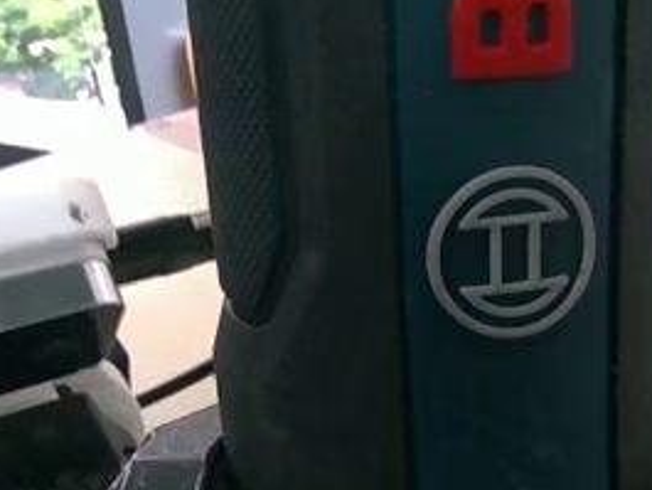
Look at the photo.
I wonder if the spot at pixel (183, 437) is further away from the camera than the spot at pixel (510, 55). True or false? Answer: true
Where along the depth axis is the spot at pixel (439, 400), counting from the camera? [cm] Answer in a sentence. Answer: The z-distance from the camera to the spot at pixel (439, 400) is 6.4 centimetres.
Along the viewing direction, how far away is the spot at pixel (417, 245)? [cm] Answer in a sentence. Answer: The distance from the camera to the spot at pixel (417, 245) comes out to 6.3 centimetres.
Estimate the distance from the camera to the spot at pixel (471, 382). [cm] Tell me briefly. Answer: The spot at pixel (471, 382) sits 6.4 centimetres from the camera.
